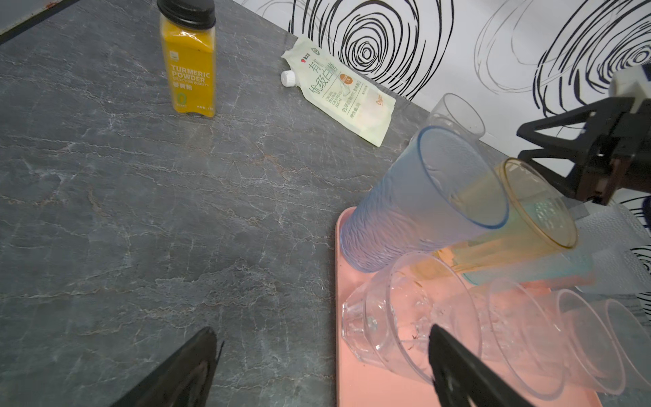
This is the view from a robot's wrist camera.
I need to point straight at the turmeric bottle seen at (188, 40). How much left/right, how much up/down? left by 0.114 m and up by 0.120 m
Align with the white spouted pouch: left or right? right
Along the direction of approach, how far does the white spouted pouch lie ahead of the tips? about 0.357 m
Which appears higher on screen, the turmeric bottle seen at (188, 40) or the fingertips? the turmeric bottle seen at (188, 40)
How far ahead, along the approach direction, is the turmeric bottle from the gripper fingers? about 0.177 m
